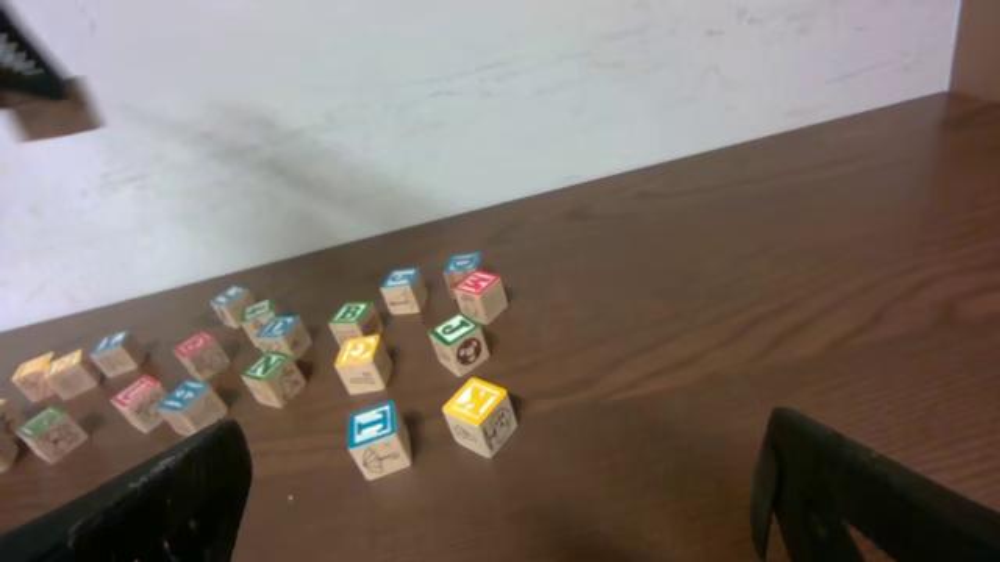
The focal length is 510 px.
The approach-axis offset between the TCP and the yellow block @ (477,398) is 173 millimetres.
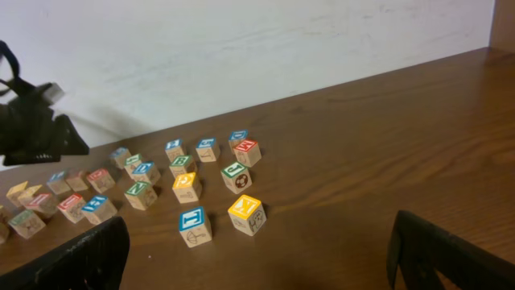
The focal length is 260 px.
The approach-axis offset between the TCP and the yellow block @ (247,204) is 175 millimetres.
